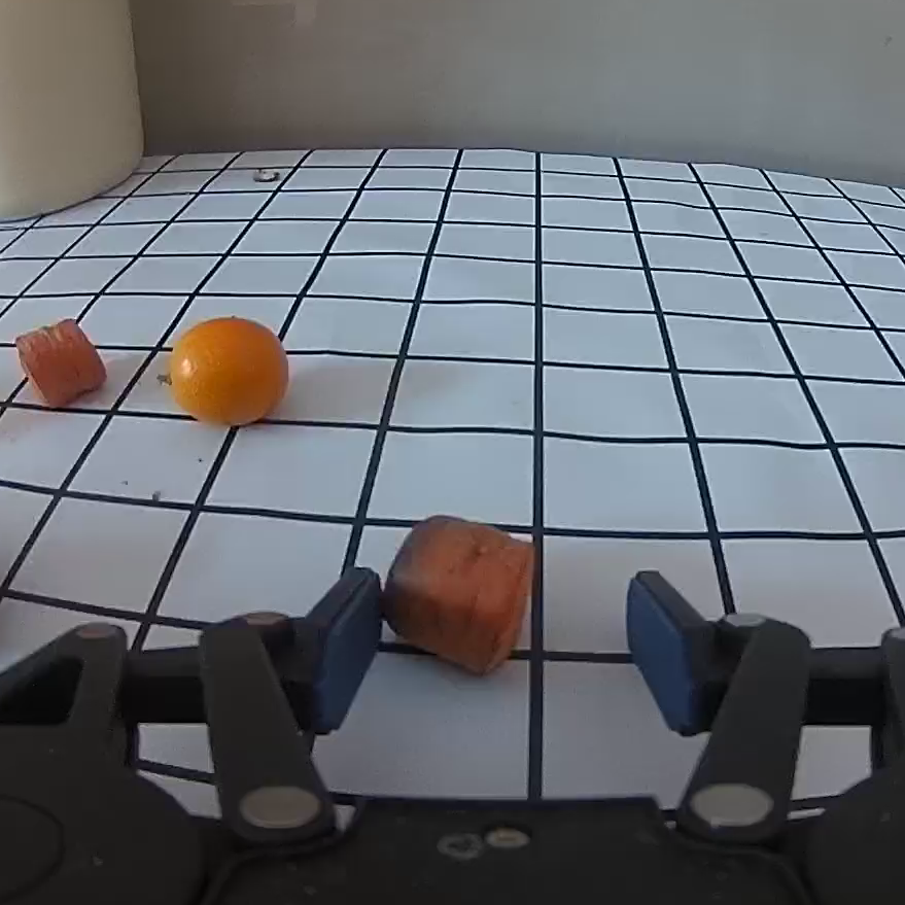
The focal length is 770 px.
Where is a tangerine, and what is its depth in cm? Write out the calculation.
Location: (227, 369)
Edge pixels: (228, 317), (228, 424)
Span in pixels = 424 − 317 = 107 px
Real span ≈ 3.2 cm
Depth = focal length × real span ÷ span in pixels = 770 × 3.2 ÷ 107 = 23.0 cm
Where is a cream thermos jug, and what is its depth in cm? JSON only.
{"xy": [26, 25], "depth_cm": 31.0}
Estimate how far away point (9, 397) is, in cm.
23.5
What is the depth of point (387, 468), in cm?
21.6
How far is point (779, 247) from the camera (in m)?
0.36
